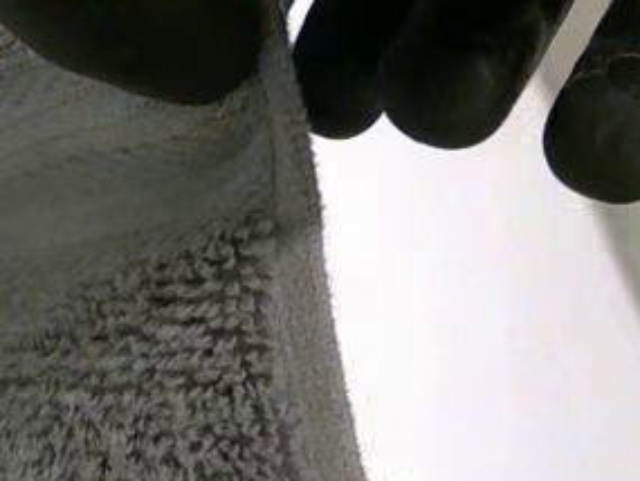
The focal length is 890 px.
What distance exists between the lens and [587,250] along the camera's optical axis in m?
0.687

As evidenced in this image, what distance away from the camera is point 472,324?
21.47 inches

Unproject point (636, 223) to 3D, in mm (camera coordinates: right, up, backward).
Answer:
(259, 14, -719)

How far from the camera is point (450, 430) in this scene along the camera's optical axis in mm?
488

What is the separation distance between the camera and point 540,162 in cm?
68.3

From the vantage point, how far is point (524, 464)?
0.527 meters

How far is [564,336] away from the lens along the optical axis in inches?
24.35

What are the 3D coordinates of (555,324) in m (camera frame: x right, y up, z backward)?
(0.164, -0.058, -0.613)

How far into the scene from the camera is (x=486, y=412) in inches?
20.46

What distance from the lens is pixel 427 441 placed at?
0.470m

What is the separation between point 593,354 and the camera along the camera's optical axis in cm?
64.0
